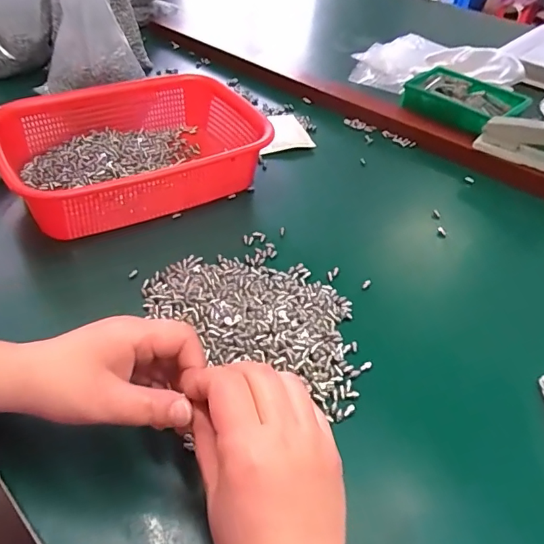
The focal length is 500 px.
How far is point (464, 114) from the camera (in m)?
0.670
